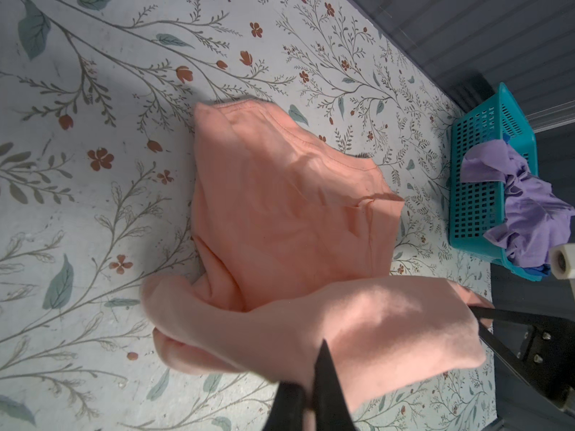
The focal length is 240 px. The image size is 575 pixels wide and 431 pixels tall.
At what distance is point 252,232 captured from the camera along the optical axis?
9.94 inches

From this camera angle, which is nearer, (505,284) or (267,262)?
(267,262)

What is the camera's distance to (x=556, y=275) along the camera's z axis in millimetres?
223

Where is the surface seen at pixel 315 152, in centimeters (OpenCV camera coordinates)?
(3.7, -7.6, 31.0)

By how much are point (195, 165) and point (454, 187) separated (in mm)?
519

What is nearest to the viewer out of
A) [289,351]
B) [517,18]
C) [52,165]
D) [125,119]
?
[289,351]

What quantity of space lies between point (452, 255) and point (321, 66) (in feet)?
1.457

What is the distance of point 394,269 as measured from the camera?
15.29 inches

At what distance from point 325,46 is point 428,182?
1.013ft

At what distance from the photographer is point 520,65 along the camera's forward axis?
47.4 cm

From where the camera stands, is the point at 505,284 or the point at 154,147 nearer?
the point at 154,147

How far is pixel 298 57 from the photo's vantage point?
31.7 centimetres

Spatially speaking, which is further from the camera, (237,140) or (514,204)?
(514,204)

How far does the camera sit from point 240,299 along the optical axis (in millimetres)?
235

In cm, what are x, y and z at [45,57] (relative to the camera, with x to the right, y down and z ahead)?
(-17.6, -10.8, 19.2)

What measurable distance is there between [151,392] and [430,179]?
0.525m

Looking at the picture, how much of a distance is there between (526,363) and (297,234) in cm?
24.8

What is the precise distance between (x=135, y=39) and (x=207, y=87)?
0.063 m

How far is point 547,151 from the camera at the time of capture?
0.583 metres

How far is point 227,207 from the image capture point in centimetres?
24.1

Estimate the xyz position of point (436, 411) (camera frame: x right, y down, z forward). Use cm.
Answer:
(27.3, 33.5, 42.0)

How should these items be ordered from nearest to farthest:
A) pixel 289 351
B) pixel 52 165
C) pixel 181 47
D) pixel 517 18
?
1. pixel 289 351
2. pixel 52 165
3. pixel 181 47
4. pixel 517 18

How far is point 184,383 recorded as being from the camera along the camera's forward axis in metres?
0.221
